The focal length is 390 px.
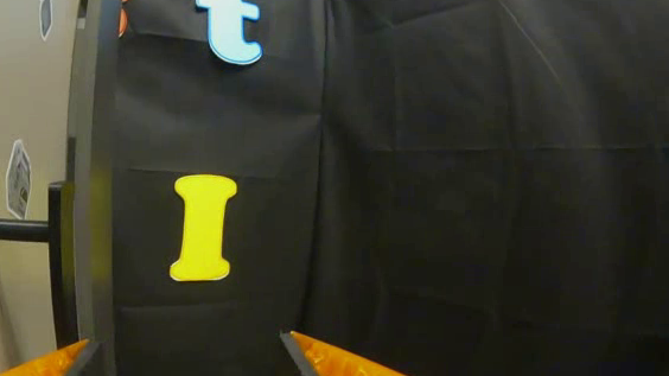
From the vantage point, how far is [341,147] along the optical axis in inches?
42.70

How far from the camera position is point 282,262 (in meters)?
1.09

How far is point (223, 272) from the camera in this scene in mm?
986

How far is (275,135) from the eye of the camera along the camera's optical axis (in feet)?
3.48

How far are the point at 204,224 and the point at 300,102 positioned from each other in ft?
1.61

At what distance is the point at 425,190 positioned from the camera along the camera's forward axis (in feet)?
2.87

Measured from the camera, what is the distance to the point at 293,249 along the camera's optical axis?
3.621 ft

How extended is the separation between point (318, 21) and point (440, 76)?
535 mm

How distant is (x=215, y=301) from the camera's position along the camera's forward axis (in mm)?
977

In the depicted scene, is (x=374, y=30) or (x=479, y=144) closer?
(x=479, y=144)

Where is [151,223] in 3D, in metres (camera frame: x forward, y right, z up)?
(0.871, -0.454, -0.107)

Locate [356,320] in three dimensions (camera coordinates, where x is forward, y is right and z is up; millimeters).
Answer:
(970, 82, -393)

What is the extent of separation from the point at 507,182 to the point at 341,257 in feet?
1.69

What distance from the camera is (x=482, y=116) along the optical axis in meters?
0.77

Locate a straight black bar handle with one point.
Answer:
(56, 259)

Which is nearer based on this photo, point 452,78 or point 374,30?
point 452,78

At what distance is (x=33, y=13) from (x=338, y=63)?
3.420 ft
